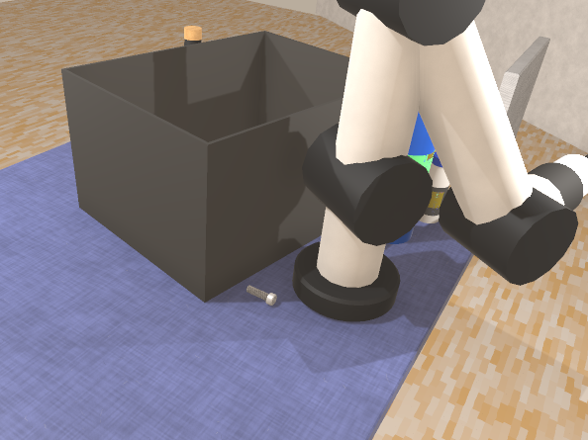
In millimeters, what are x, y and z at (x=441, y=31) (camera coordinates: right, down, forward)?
(137, -175, 524)

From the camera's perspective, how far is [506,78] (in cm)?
169.4

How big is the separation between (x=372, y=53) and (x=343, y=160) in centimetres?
12.2

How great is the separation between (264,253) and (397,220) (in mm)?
201

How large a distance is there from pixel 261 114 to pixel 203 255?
0.487 metres

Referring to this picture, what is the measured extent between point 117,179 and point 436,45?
0.437m

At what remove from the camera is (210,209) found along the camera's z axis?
2.049 ft

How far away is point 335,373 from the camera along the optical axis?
0.620 meters

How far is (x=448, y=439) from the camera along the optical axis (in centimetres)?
146.7

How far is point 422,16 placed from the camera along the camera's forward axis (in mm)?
504

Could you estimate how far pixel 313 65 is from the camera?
3.118 ft

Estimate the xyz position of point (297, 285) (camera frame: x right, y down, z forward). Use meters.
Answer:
(0.004, 0.085, 0.714)

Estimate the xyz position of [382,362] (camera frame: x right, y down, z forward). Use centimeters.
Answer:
(10.2, 16.5, 64.2)

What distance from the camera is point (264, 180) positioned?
0.681 meters

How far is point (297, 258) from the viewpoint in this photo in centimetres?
73.9

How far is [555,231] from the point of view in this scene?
64.8 cm
